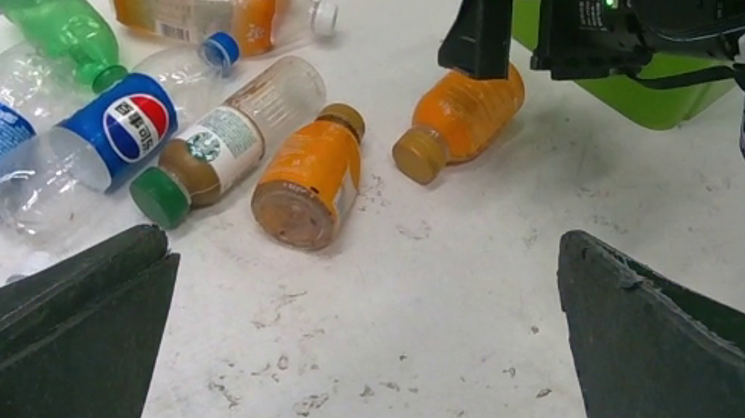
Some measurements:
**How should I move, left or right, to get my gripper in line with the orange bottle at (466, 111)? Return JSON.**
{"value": "right"}

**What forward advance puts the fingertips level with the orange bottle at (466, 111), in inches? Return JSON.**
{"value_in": 10.8}

